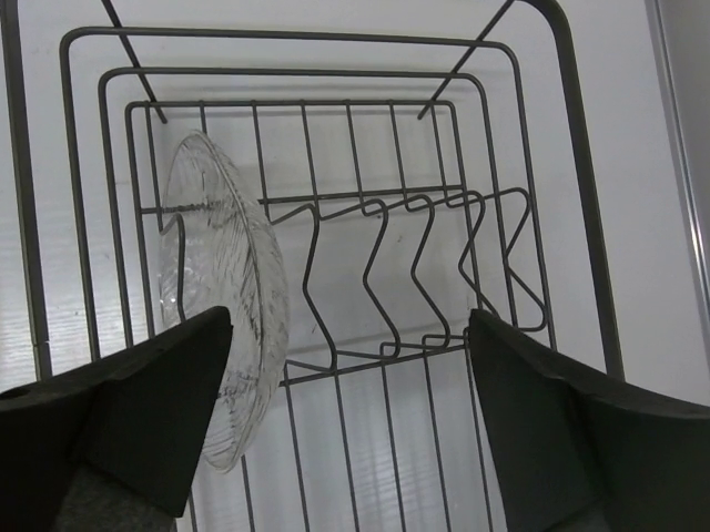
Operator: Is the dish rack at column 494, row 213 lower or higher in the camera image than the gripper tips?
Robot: higher
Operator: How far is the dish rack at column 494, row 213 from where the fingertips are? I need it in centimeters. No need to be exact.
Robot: 22 cm
